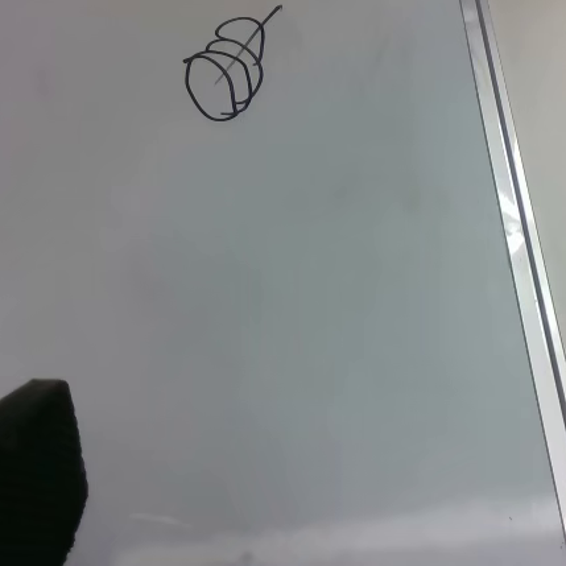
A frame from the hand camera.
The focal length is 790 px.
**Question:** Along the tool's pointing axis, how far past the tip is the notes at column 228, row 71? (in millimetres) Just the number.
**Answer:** 381

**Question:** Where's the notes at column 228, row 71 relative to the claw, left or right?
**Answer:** left

